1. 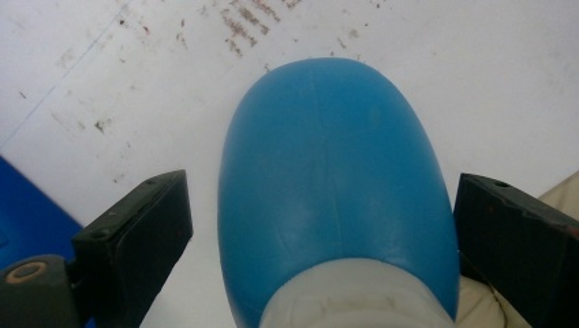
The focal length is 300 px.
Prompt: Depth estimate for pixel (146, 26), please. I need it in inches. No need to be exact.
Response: Looks like 8 in.

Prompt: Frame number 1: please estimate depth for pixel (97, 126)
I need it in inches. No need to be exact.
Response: Around 9 in.

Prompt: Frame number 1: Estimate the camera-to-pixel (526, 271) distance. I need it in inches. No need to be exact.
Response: Depth: 3 in.

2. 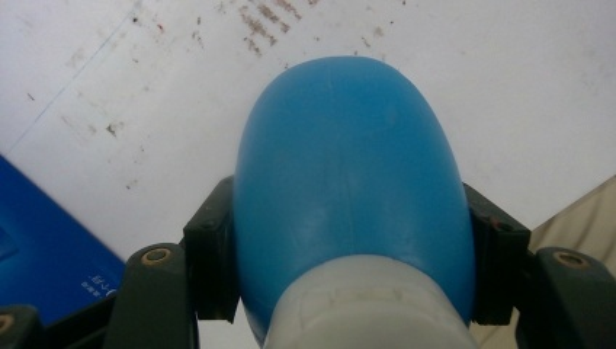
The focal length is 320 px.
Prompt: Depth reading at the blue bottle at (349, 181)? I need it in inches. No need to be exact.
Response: 3 in or so.

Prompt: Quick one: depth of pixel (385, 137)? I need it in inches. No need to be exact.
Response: About 3 in.

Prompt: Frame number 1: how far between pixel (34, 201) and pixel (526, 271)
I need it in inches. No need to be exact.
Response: I'd say 11 in.

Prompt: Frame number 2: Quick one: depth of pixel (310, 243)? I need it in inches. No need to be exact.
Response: Approximately 3 in.

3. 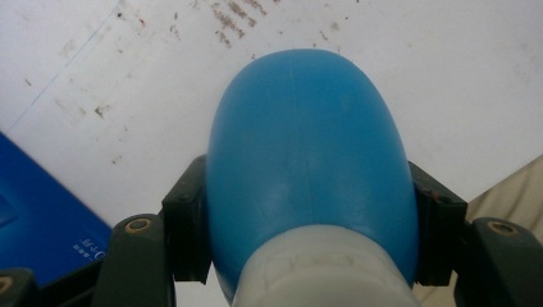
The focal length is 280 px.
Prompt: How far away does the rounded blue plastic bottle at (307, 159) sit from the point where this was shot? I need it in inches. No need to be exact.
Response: Estimated at 3 in.

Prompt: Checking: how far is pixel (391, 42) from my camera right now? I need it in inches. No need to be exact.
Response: Close to 8 in.

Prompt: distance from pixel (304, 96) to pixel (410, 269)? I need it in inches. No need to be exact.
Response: Estimated: 2 in.

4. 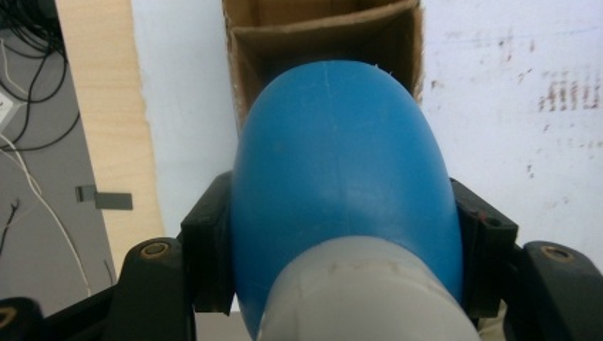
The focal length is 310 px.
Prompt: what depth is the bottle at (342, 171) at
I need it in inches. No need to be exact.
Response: I'd estimate 3 in.

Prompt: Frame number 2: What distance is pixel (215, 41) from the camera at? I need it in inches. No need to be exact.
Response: 8 in, roughly.

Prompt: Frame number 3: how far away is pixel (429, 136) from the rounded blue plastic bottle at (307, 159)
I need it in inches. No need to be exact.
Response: Close to 8 in.

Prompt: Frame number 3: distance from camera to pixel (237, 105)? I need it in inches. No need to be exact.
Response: It's about 4 in away.

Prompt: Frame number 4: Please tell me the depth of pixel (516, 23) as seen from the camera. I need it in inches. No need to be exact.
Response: The depth is 12 in.

